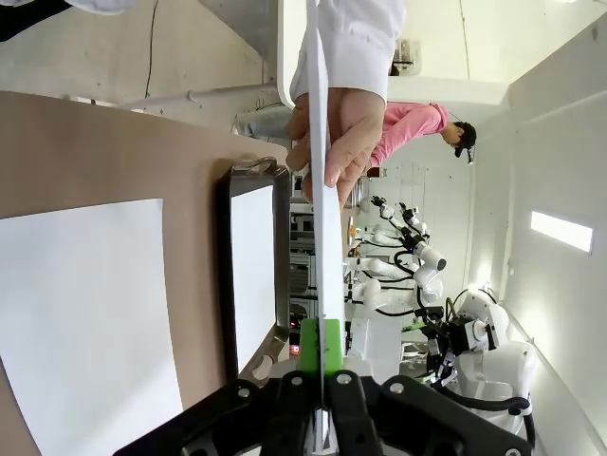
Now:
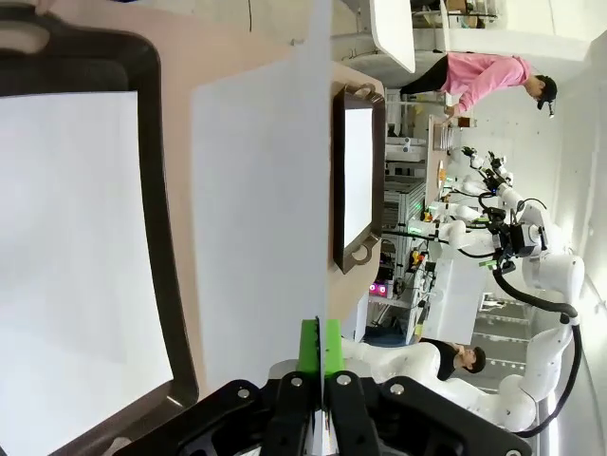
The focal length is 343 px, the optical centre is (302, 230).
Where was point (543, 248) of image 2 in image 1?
[492, 348]
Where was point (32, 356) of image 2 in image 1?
out of view
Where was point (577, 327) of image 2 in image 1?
[528, 416]
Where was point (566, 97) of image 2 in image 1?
[481, 139]
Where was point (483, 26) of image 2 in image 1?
[397, 73]
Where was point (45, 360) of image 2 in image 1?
out of view
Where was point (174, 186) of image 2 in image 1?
out of view
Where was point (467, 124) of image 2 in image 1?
[376, 174]
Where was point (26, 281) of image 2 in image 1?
out of view
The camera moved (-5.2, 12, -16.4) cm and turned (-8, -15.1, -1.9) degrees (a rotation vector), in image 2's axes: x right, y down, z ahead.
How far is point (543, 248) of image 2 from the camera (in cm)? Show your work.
Same point in image 1: (492, 348)
Lens distortion: too large to triangulate
Depth by eye ≈ 64.6 cm
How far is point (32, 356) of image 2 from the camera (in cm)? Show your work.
Same point in image 1: out of view, so can't triangulate
Depth by eye ≈ 19.7 cm
